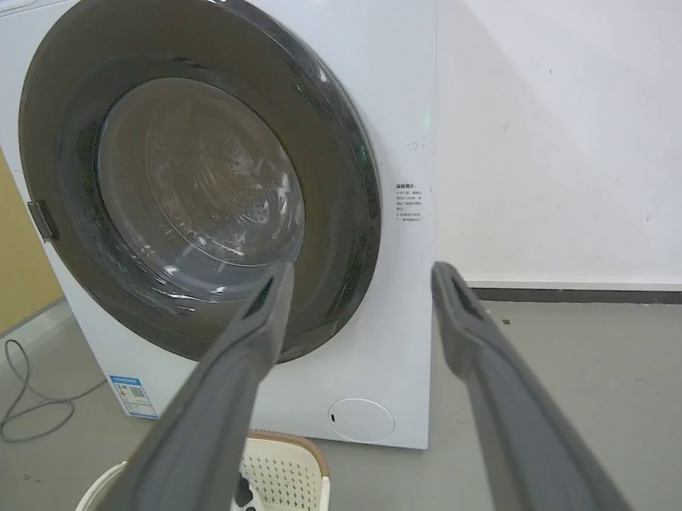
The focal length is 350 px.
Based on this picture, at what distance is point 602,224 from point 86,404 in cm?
131.6

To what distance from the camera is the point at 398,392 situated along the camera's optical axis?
537 millimetres

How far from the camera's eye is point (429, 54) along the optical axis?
33.4cm

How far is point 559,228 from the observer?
86.0 cm

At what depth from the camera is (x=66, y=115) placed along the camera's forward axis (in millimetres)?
421

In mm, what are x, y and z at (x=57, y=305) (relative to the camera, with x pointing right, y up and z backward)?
(-895, -159, -1108)

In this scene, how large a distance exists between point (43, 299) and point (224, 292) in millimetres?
892

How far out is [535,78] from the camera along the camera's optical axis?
2.399ft

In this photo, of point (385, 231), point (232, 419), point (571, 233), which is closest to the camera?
point (232, 419)

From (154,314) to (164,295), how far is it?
31 mm

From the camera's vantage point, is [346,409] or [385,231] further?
[346,409]

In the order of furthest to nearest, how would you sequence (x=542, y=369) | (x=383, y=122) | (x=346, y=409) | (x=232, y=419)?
1. (x=542, y=369)
2. (x=346, y=409)
3. (x=383, y=122)
4. (x=232, y=419)

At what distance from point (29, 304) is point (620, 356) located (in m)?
1.579

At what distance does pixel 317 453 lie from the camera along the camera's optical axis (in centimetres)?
47.0

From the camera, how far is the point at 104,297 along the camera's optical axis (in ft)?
1.729

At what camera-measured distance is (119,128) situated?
0.459m

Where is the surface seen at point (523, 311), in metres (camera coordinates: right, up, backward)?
(0.509, -0.156, -0.941)

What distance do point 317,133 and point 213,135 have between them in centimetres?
17.7

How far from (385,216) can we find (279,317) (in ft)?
1.091

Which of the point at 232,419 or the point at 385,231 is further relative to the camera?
the point at 385,231

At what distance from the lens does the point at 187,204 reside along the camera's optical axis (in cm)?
52.3

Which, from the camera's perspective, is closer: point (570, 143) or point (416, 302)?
point (416, 302)

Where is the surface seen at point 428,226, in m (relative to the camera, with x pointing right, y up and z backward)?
(0.104, 0.035, -0.408)
